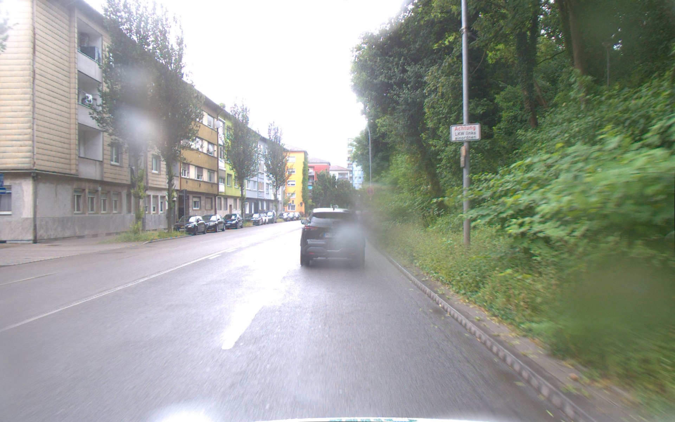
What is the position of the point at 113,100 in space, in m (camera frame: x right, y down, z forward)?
(-12.33, -5.50, 30.50)

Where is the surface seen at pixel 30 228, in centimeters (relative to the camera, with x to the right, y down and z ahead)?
(-1554, 97, 2825)

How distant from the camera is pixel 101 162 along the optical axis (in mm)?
35642

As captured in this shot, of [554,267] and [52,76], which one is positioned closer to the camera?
[554,267]

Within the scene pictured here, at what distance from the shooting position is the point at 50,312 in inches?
350

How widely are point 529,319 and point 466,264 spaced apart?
12.4 ft

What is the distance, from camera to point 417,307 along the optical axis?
934 centimetres

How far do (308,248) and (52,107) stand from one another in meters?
21.9

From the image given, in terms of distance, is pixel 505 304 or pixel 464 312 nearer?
pixel 505 304

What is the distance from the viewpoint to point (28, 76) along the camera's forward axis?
28.3 m

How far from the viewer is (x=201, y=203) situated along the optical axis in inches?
2393

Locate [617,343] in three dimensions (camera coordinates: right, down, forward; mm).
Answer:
(2368, 1117, 4902)

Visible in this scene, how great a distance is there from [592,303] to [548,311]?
427 mm

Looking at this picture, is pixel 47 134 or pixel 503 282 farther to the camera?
pixel 47 134

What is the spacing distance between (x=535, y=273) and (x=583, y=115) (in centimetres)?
869

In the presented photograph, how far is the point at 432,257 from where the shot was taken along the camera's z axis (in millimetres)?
12750

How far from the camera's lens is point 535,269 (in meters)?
8.39

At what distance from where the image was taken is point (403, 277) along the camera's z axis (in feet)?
44.9

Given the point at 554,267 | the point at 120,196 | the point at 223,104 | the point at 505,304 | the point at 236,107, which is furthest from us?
the point at 223,104

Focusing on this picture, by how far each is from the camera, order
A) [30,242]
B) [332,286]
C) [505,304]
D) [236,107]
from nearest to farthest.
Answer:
[505,304]
[332,286]
[30,242]
[236,107]

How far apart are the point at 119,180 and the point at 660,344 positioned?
3846 centimetres

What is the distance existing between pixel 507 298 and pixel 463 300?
155 cm

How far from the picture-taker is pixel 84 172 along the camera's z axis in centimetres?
3321
